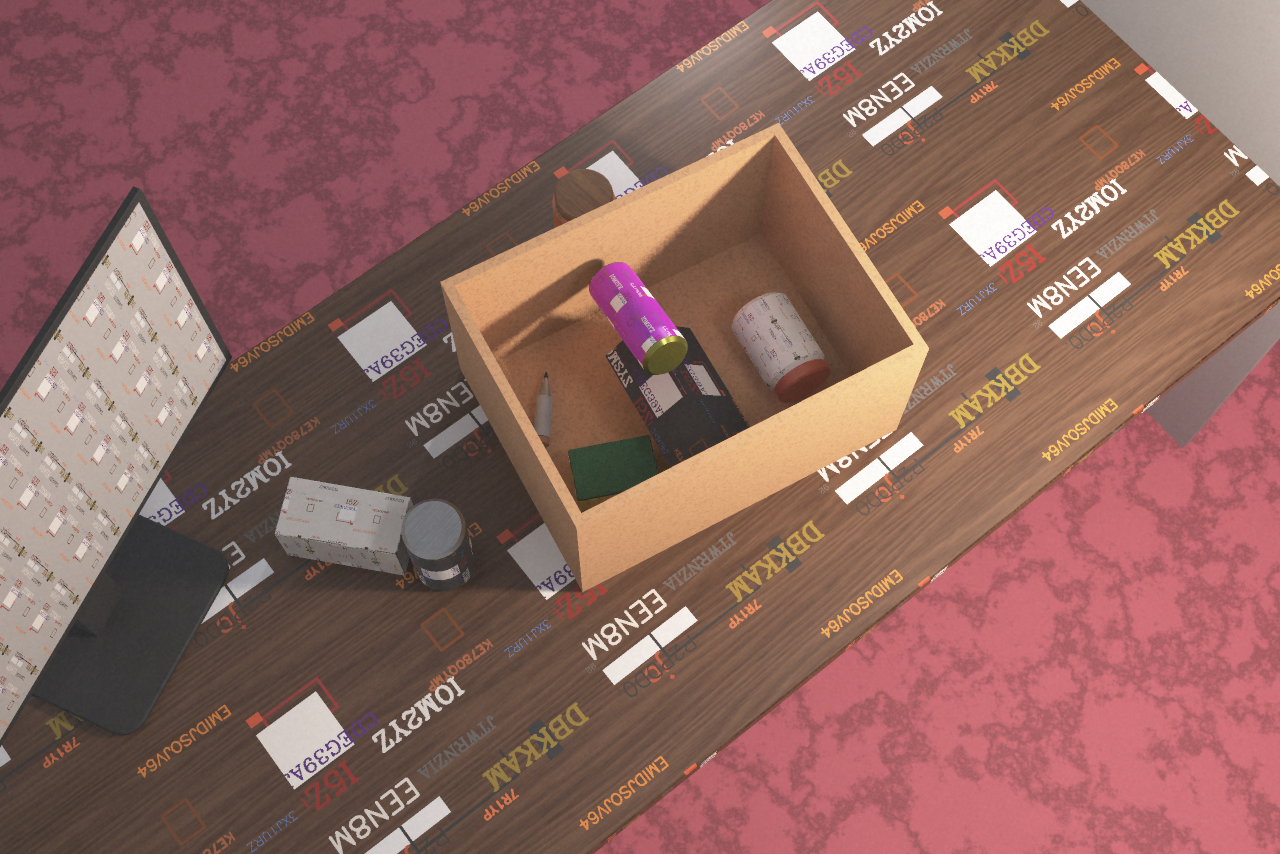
Seen from the camera, the box at pixel (344, 525) lies at a depth of 1.73 m.
In this image, the depth of the marker at pixel (543, 412) is roughly 1.84 m.
The point at (865, 433) appears at a camera distance of 1.80 m.
Looking through the camera, the can at pixel (438, 544) is about 1.67 m away.
The z-distance from the camera to the point at (691, 454) is 1.74 m.
The camera depth at the point at (908, 595) is 1.78 m.
The image puts the point at (164, 278) at a depth of 1.55 m.
